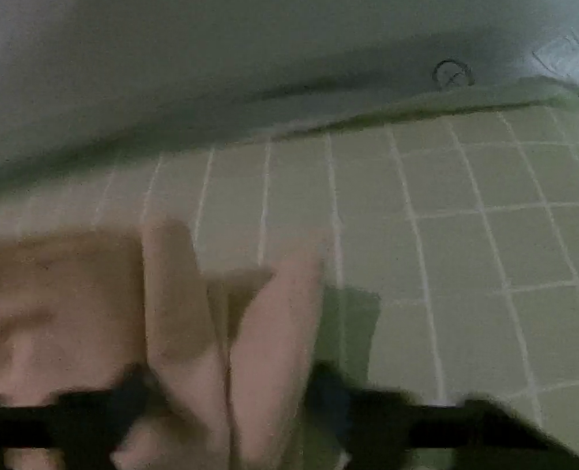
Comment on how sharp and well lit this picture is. The picture is dim and soft, with the dark shapes along the bottom edge especially blurred.
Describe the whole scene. A grey-green surface with pale grid lines fills much of the view, with a folded, pinkish-beige piece of soft-looking material at the lower left. A smooth greyish surface with a small circular mark runs across the top. Blurry dark shapes, probably parts of the gripper, sit along the bottom edge.
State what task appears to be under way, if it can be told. It may involve handling the pinkish-beige cloth-like material, but the exact task isn't clear.
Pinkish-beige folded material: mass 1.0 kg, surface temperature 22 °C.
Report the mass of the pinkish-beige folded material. 1.0 kg
Work out how far the point at column 141, row 117 is from the grid mat at column 514, row 239. Give it in meters. 0.241
